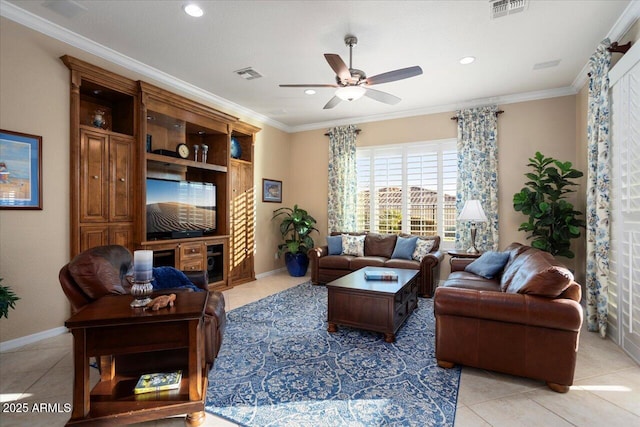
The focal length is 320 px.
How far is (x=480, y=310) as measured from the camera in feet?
7.83

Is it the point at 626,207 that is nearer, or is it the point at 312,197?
the point at 626,207

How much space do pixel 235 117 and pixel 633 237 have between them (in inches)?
203

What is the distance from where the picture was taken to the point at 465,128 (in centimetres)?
533

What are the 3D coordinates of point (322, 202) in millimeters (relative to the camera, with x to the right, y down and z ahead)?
(53, -231, 6727)

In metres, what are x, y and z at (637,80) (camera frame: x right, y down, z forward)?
(2.70, -1.13, 2.72)

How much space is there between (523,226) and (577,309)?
100 inches

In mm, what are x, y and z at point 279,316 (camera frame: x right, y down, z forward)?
(-489, 1245, 3865)

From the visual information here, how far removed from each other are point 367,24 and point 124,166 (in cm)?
318

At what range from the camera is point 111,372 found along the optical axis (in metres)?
2.06

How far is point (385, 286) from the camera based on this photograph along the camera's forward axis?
3.34 meters

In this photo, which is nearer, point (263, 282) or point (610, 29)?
point (610, 29)

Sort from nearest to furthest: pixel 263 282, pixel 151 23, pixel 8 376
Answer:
1. pixel 8 376
2. pixel 151 23
3. pixel 263 282

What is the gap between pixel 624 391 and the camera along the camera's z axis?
7.47 ft

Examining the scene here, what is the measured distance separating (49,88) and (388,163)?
4981mm

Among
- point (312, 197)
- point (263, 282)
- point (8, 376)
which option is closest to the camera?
point (8, 376)

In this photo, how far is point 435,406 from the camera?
2094 millimetres

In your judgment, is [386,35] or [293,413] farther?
[386,35]

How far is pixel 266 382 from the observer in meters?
2.39

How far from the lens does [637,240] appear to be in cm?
271

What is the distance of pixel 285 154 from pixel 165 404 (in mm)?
5660

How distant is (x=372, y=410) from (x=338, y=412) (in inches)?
8.7

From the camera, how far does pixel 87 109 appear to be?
3842 millimetres
